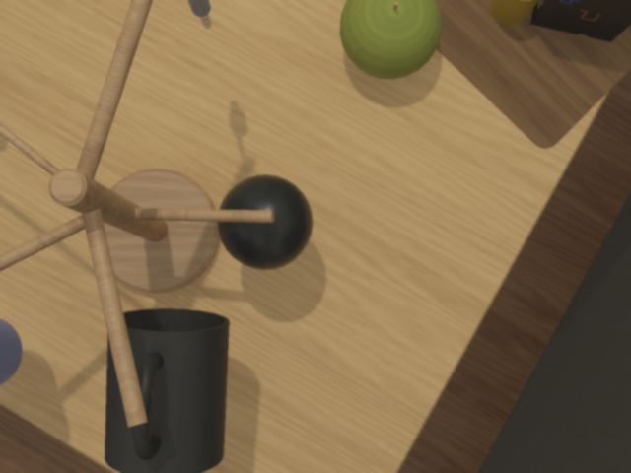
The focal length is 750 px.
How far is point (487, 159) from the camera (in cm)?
61.7
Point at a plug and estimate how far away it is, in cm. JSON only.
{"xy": [201, 11], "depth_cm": 48.9}
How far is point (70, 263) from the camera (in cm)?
60.9
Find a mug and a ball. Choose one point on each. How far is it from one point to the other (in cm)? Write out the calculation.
Mug: at (175, 393), depth ≈ 45.0 cm
Ball: at (266, 236), depth ≈ 49.3 cm
Gap in the image plane ≈ 10.7 cm
Depth gap = 49.3 - 45.0 = 4.3 cm
Straight-line distance = √(gap in the image plane² + depth gap²) = √(10.7² + 4.3²) = 11.5 cm
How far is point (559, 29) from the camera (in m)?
0.621
